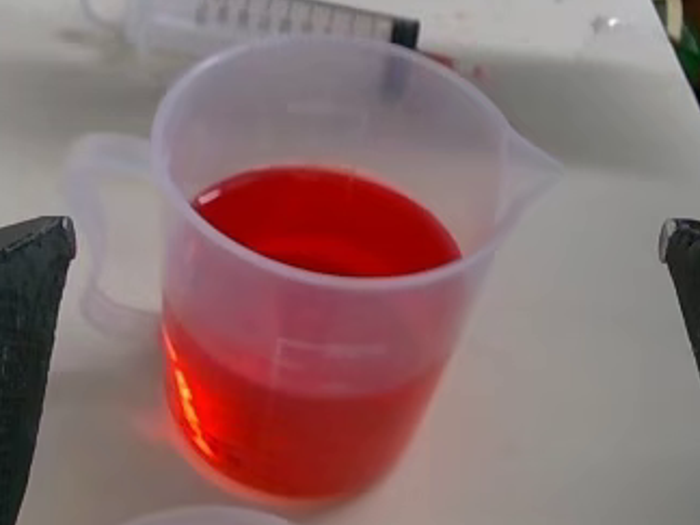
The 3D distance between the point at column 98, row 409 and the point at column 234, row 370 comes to 7.3 centimeters.
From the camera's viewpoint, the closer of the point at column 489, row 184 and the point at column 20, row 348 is the point at column 20, row 348.
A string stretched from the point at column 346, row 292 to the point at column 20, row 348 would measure 11.4 centimeters.
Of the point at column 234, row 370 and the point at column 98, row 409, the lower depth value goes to the point at column 234, row 370.
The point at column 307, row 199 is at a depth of 26.1 centimeters.
